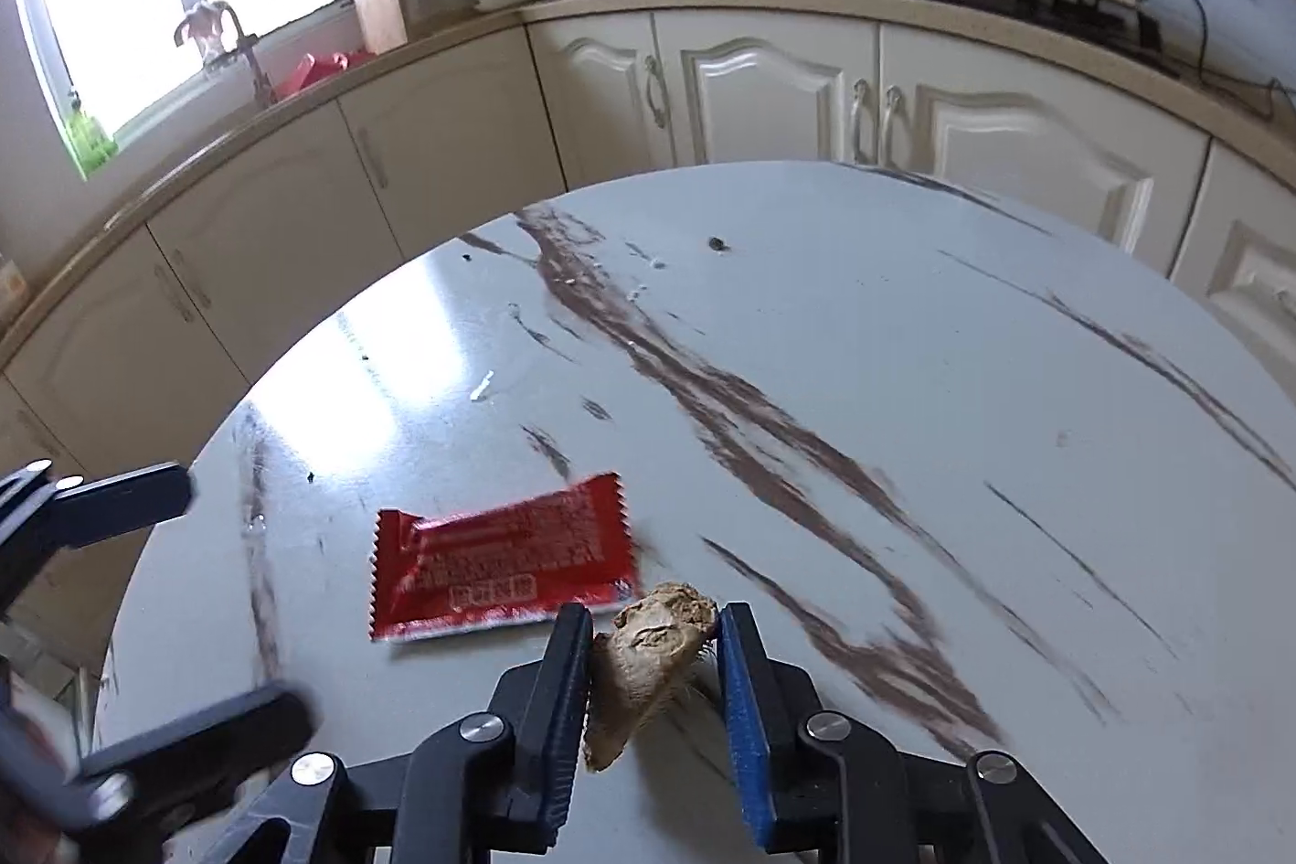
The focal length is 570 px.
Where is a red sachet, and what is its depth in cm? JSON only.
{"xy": [504, 566], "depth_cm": 15.3}
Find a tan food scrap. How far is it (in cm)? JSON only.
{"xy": [642, 665], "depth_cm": 11.6}
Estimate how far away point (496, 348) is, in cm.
22.8
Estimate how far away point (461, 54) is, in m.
0.89
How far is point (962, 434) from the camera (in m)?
0.17
